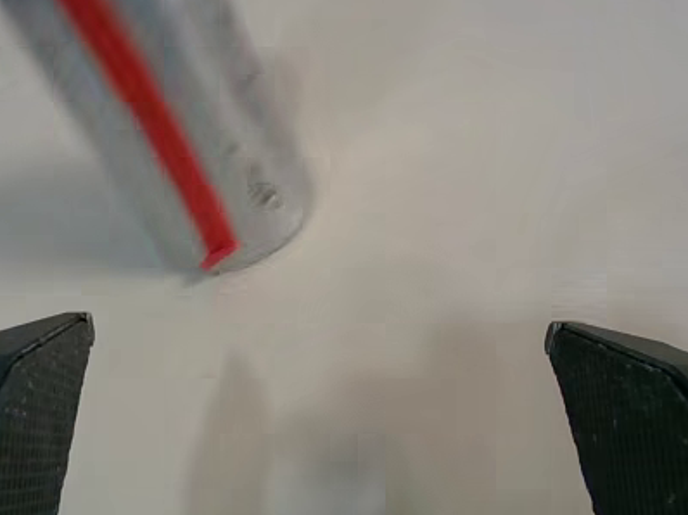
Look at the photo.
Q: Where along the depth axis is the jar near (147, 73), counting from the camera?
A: 16.3 cm
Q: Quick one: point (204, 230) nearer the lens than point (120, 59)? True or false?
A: false
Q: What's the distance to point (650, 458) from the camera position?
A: 7.8 cm
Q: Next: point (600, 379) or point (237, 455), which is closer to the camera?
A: point (600, 379)
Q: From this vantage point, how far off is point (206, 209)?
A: 19.0 cm
